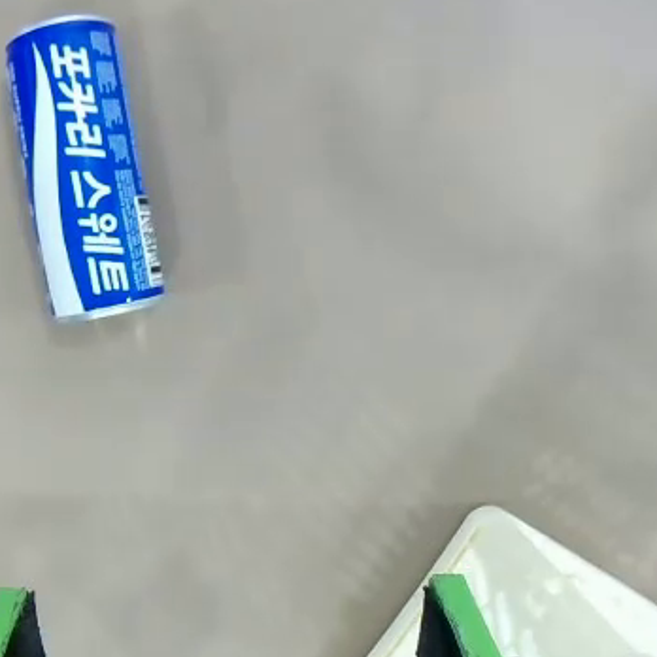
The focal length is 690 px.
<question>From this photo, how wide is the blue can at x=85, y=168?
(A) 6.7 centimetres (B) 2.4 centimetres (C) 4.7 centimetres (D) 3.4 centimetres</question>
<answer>(C)</answer>
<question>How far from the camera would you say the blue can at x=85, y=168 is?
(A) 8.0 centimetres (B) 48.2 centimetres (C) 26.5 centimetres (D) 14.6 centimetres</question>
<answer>(C)</answer>
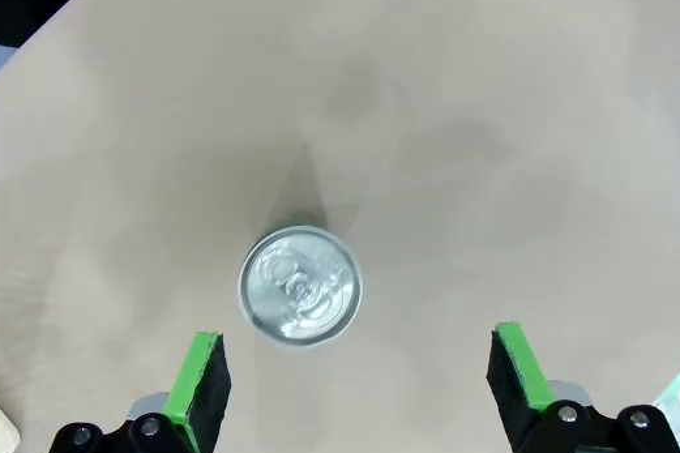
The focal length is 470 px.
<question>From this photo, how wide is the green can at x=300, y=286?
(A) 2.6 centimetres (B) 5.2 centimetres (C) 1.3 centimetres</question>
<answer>(B)</answer>
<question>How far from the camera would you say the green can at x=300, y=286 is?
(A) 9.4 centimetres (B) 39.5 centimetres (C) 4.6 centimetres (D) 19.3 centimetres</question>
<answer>(D)</answer>
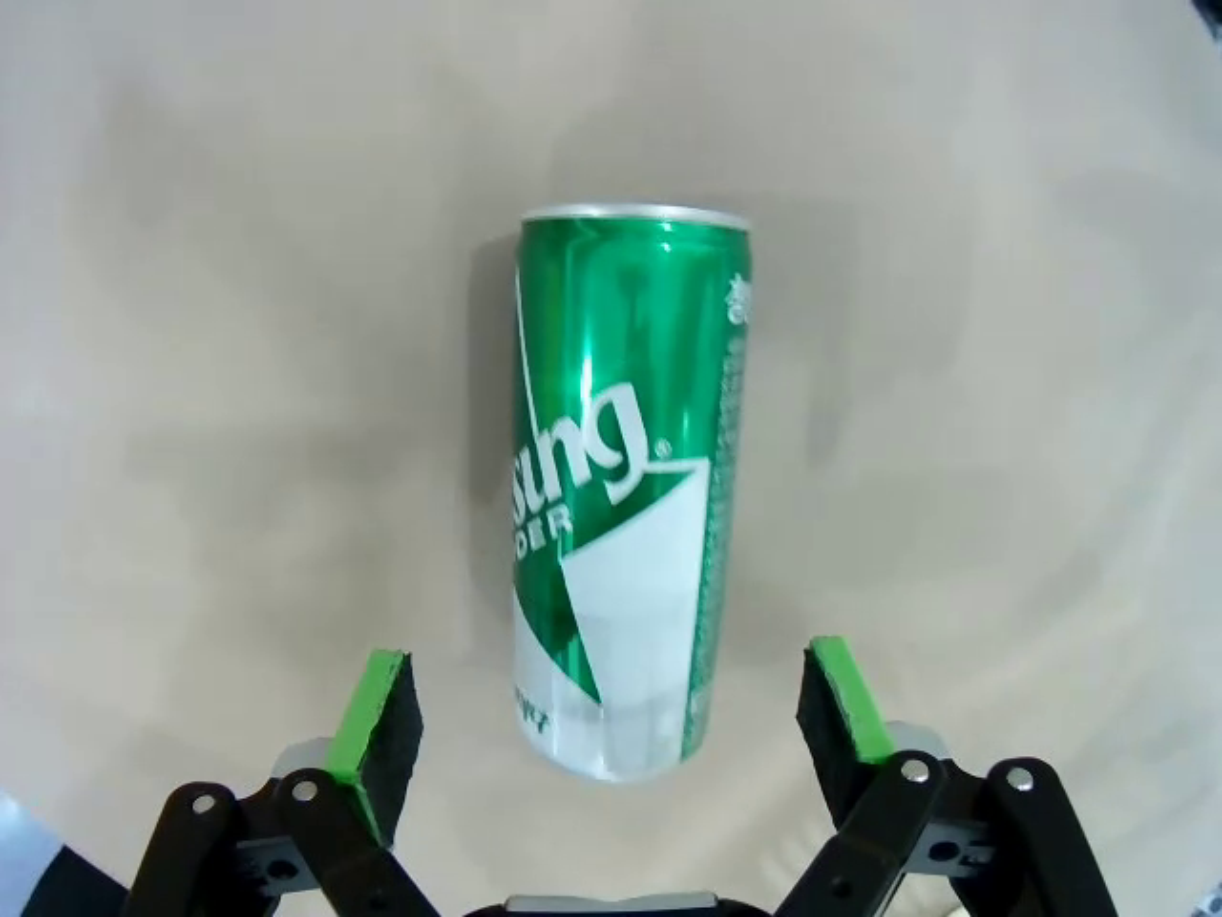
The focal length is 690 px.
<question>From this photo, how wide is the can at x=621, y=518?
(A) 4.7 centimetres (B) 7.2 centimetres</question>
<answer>(A)</answer>
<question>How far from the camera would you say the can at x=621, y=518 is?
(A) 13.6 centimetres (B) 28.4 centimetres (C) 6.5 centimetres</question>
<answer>(A)</answer>
